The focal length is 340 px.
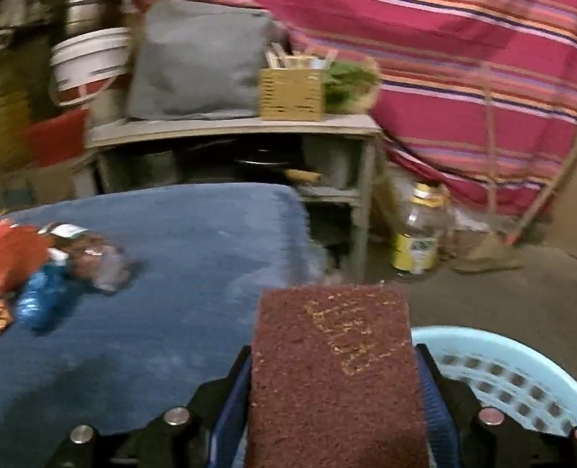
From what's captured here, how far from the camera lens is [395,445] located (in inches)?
3.13

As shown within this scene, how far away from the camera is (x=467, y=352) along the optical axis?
0.827ft

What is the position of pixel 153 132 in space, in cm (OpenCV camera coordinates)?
(-35.7, -26.8, 81.5)

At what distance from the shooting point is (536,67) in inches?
38.36

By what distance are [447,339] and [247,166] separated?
719 millimetres

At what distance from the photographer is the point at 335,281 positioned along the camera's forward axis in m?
1.089

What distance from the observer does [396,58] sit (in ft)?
3.424

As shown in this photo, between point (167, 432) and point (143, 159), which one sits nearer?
point (167, 432)

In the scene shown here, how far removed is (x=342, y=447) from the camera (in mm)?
81

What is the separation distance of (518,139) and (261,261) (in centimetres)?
129.4

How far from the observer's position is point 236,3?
932 millimetres

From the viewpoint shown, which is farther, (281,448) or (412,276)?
(412,276)

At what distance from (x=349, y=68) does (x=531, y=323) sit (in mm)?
1018

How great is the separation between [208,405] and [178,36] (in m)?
0.962

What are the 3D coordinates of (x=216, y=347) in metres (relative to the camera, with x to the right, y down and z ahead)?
(-0.058, 0.088, 0.253)

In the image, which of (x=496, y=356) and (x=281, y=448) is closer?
(x=281, y=448)

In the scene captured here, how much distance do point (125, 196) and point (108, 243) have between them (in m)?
0.223

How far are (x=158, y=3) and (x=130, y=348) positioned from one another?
99.5 centimetres

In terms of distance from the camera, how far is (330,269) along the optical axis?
1.123 meters

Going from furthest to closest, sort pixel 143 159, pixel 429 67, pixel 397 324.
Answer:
pixel 429 67, pixel 143 159, pixel 397 324

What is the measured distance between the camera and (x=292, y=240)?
44.7cm

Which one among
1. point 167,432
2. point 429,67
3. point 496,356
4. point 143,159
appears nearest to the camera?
point 167,432

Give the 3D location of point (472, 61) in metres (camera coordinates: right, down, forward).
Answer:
(0.670, -0.680, 1.037)
